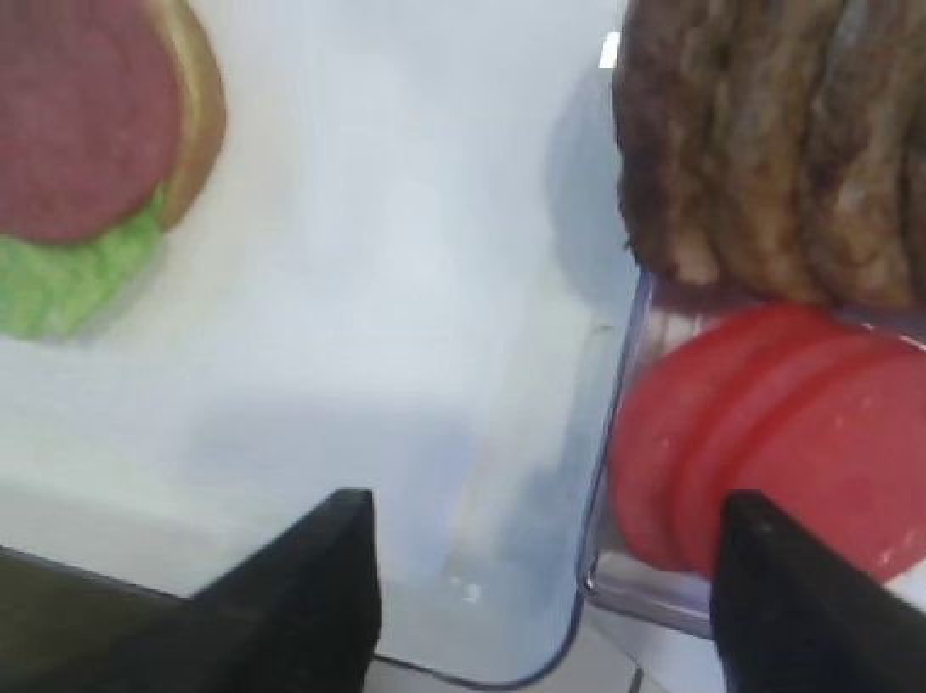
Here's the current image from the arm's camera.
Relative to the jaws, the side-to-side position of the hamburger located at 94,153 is 14 cm left.
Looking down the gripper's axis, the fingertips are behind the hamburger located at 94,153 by 16 cm.
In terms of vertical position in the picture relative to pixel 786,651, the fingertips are further up.
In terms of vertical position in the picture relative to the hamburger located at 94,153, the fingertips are further down.
